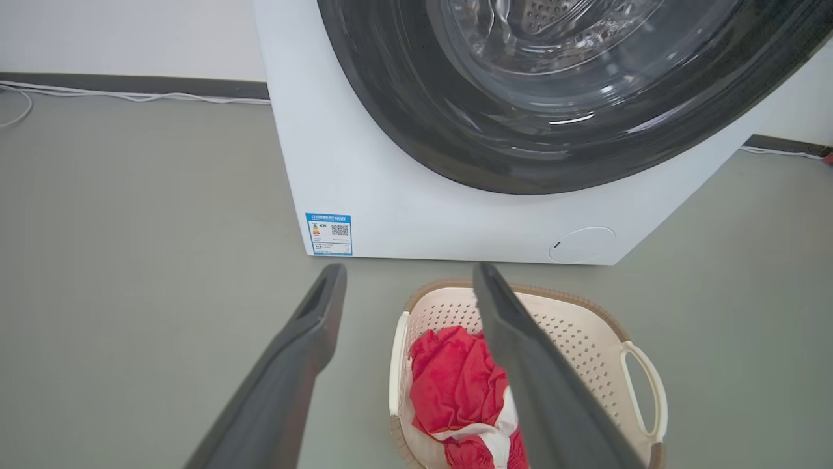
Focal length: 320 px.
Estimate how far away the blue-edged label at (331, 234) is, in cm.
50.0
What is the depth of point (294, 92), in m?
0.313
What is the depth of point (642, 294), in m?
0.601
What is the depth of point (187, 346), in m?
0.459
